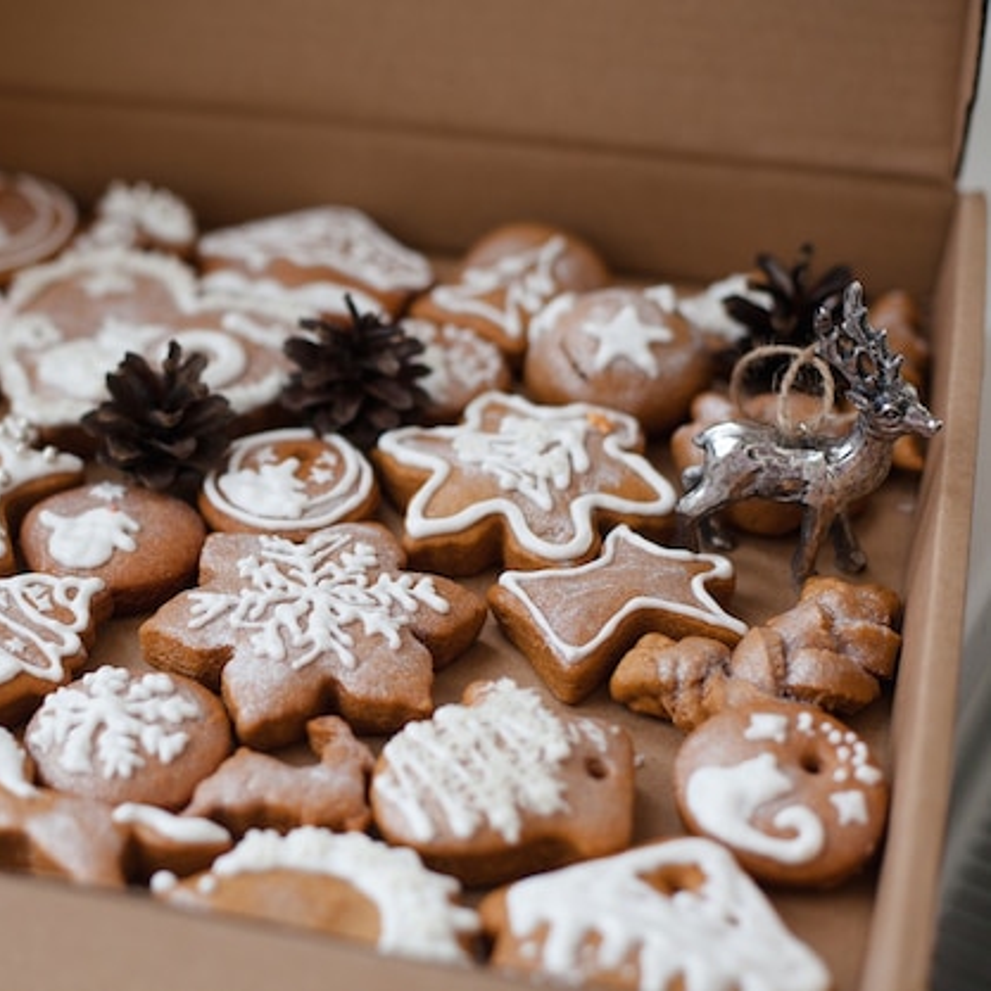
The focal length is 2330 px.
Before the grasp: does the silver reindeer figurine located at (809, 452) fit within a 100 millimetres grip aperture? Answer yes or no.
Yes.
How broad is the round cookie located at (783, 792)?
49 millimetres.
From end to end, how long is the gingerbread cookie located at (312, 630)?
83 millimetres.
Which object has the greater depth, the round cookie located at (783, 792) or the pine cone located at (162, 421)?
The pine cone.
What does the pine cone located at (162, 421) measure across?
39 millimetres.
